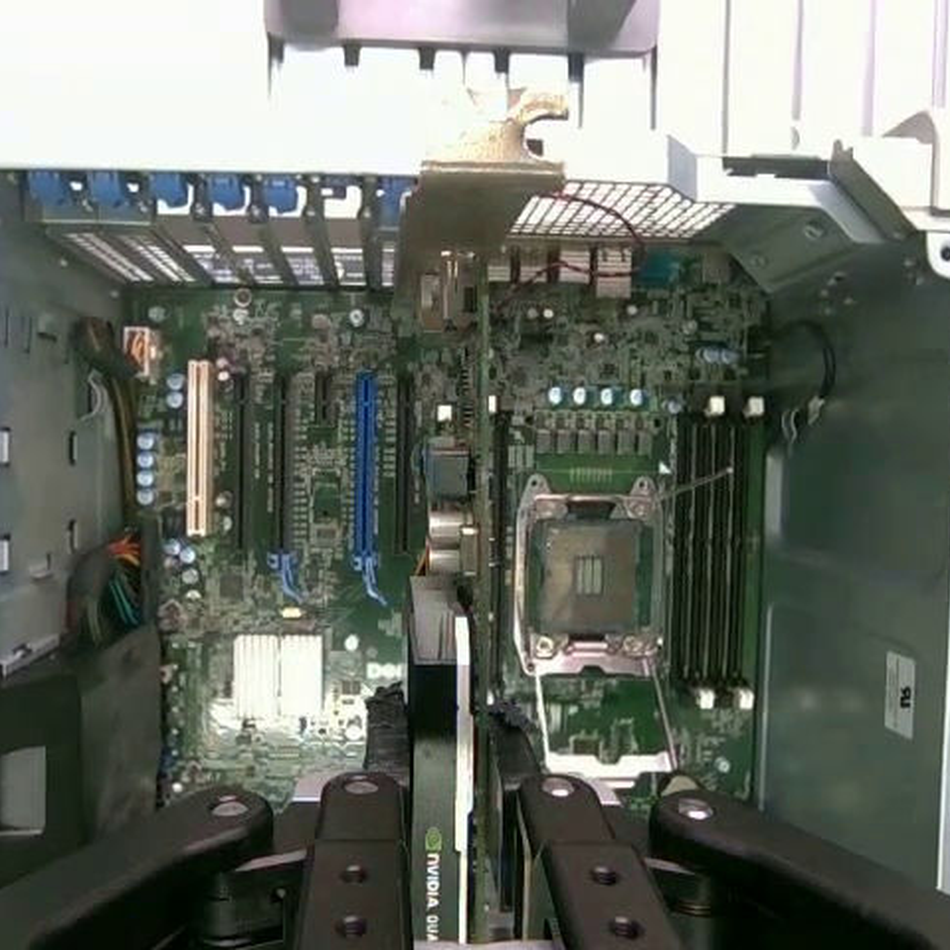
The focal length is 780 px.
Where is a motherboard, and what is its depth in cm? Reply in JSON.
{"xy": [305, 416], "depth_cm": 39.4}
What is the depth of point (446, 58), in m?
0.411
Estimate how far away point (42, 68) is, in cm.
40.1
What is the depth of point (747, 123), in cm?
41.7
